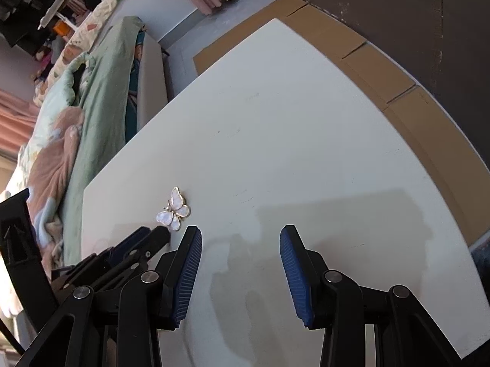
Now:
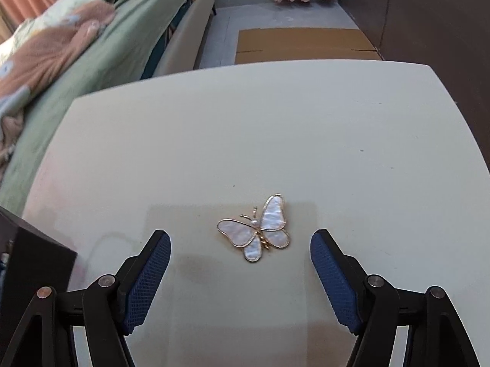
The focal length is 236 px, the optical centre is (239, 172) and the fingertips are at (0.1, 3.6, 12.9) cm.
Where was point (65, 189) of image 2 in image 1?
[103, 246]
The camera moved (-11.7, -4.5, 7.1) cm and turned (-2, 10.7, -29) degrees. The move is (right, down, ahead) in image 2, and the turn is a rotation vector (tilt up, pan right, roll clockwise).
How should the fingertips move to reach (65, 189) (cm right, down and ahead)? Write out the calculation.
Match in image 1: (103, 246)
Lens distortion: too large to triangulate
Depth by eye ≈ 17.3 cm
Right of the camera ≈ -15.9 cm
Down from the camera ≈ 1.5 cm
From the fingertips = (right, down, depth) - fingertips = (-15.9, 1.5, 17.3) - (0.1, 3.6, 12.9) = (-16.0, -2.1, 4.4) cm
Would closing now pinch that exact spot? no
